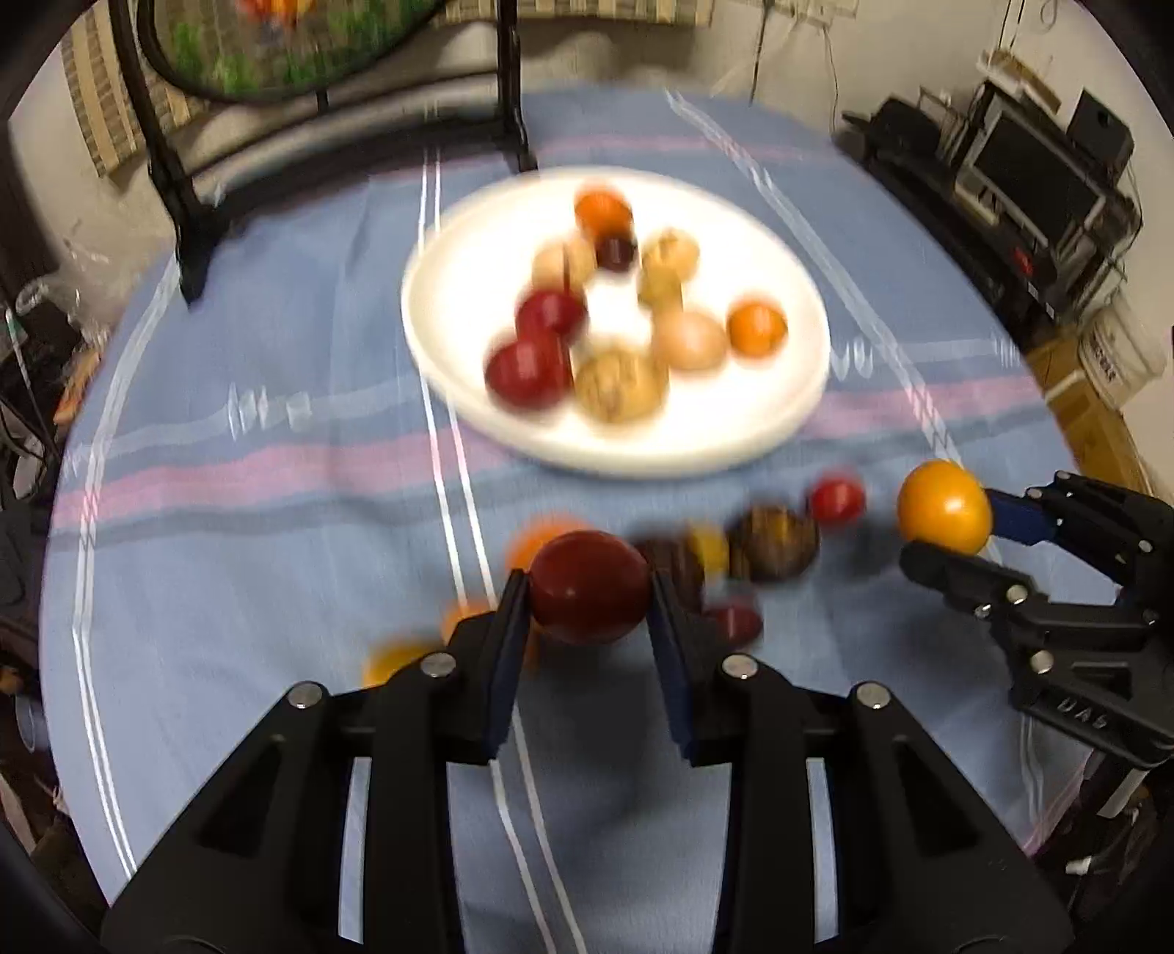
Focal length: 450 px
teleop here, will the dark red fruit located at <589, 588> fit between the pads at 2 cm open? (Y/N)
N

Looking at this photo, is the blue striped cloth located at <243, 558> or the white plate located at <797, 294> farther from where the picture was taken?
The white plate

